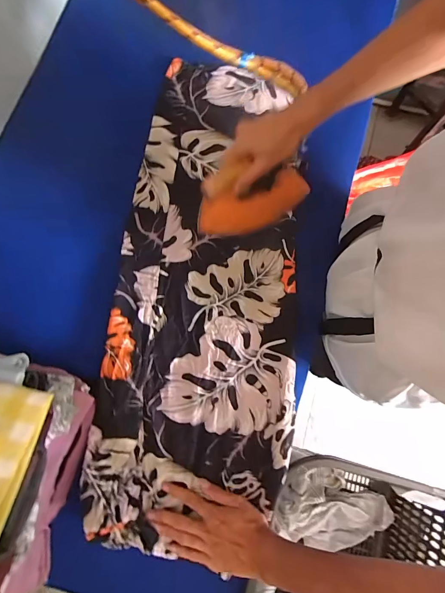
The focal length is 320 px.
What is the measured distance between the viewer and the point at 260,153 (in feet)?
1.469

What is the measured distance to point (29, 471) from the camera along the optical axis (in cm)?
36.4

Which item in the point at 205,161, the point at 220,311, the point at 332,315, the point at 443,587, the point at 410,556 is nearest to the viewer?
the point at 443,587

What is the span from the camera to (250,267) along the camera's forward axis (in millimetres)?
547

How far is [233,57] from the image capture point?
52.4cm

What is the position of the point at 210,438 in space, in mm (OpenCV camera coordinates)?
(-19, 221, 505)

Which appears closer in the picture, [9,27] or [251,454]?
[251,454]

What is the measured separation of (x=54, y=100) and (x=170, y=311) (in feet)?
1.681

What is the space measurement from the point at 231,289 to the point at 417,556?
68.0cm

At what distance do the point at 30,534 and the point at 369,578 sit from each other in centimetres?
39.1

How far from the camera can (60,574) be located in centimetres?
46.5

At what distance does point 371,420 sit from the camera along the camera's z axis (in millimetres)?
821

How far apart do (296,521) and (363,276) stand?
21.75 inches

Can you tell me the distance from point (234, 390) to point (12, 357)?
0.308 m

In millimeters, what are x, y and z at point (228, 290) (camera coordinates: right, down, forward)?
(11, -10, 538)

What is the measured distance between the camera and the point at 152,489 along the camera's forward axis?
487 mm

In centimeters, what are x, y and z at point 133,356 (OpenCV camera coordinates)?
(-14.4, 9.7, 52.3)

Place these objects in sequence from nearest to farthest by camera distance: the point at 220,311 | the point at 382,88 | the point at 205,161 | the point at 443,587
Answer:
the point at 443,587
the point at 382,88
the point at 220,311
the point at 205,161

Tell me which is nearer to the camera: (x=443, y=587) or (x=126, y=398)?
(x=443, y=587)

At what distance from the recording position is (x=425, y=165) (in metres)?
0.299

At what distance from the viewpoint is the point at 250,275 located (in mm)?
544

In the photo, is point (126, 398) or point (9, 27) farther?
point (9, 27)

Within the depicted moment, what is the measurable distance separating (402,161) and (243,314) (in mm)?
833
